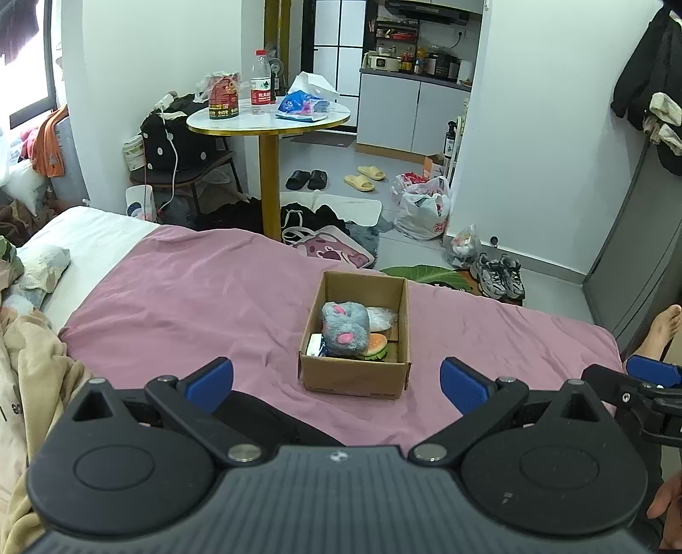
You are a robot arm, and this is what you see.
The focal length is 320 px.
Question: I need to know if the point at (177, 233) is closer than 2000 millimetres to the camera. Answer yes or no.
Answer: Yes

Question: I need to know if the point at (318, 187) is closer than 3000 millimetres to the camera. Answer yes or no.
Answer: Yes

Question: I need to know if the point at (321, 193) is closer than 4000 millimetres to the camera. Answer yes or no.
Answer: Yes

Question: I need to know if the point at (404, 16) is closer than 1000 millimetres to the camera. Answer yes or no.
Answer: No

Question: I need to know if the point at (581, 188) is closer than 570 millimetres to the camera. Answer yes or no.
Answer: No

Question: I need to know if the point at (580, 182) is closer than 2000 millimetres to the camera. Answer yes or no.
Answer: Yes

